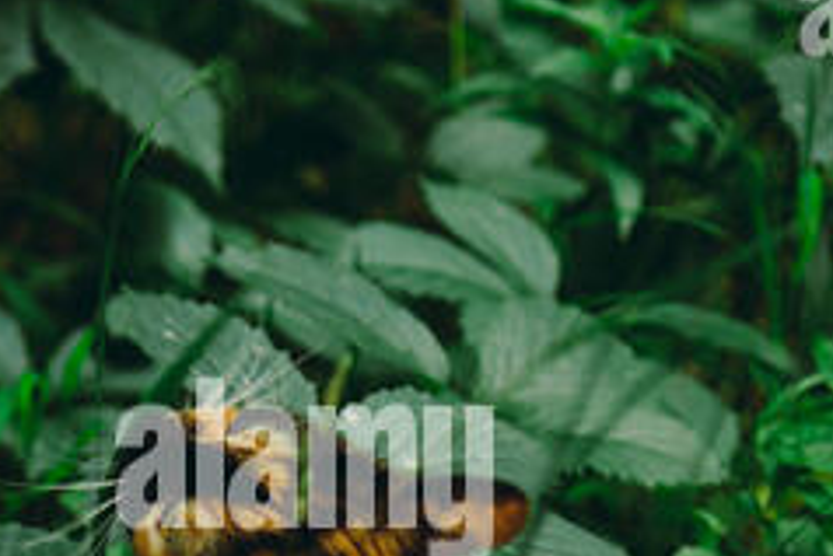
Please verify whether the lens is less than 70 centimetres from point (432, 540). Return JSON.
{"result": true}

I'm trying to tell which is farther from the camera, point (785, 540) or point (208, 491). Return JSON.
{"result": "point (785, 540)"}

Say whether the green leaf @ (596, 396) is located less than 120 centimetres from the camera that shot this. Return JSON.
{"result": true}

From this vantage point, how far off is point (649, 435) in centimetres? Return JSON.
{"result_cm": 60.4}

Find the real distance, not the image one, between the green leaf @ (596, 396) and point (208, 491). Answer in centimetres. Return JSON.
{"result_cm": 20.1}

